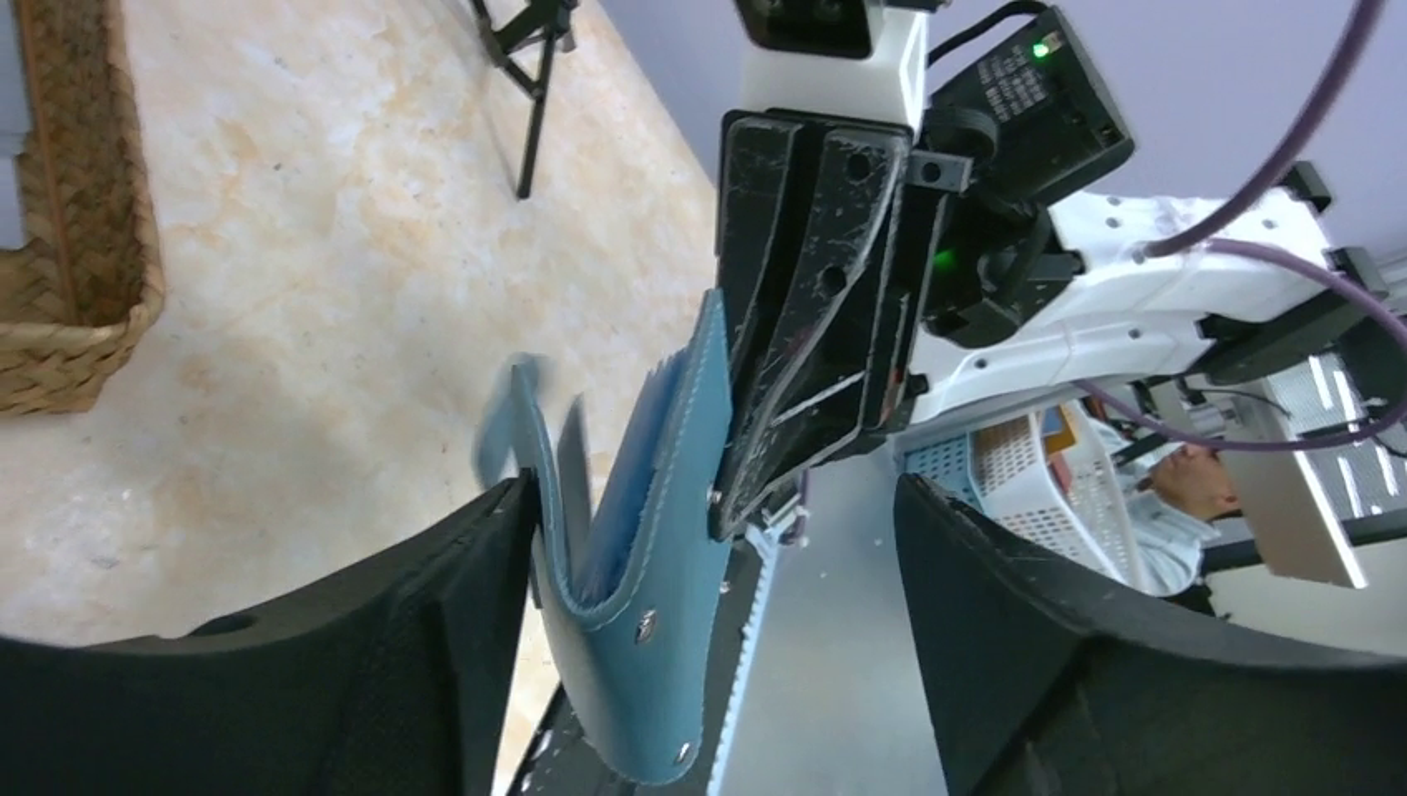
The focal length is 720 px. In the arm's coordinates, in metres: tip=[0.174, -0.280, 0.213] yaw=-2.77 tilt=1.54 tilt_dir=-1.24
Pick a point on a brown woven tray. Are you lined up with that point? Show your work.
Brown woven tray: at (80, 281)
Going straight down, the gripper lands at: (686, 502)
Offset right in the picture: about -0.105 m
Offset up in the picture: about 0.097 m
Picture right, in the arm's axes = (cos(yaw), sin(yaw)) = (cos(-2.77), sin(-2.77)) = (-0.932, -0.363)
Picture up, in the arm's axes = (-sin(yaw), cos(yaw)) = (0.363, -0.932)
Move = offset right * picture right + offset up * picture up = -0.105 * (-0.932, -0.363) + 0.097 * (0.363, -0.932) = (0.133, -0.052) m
Goal = tip + move = (0.174, -0.280) + (0.133, -0.052) = (0.307, -0.332) m
Distance to move = sqrt(0.133^2 + (-0.052)^2) = 0.143 m
Lined up (within 0.02 m)? 0.143 >= 0.02, so no
